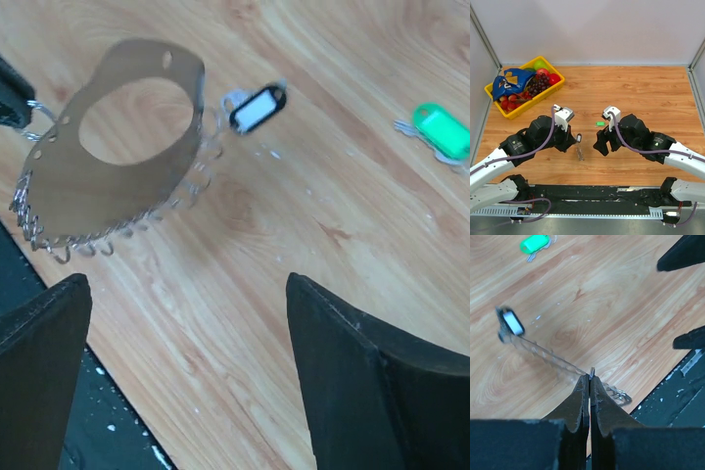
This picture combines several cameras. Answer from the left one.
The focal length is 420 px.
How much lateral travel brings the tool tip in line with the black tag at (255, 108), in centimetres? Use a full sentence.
To line the gripper up with the black tag at (255, 108), it needs to move 5.7 cm to the right.

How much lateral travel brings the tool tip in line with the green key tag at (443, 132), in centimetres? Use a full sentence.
To line the gripper up with the green key tag at (443, 132), it needs to move 18.1 cm to the right.

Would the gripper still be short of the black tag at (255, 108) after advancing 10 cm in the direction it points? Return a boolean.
True

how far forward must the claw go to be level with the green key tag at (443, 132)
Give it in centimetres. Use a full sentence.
For the fingertips to be even with the green key tag at (443, 132), the arm must advance 15.5 cm.

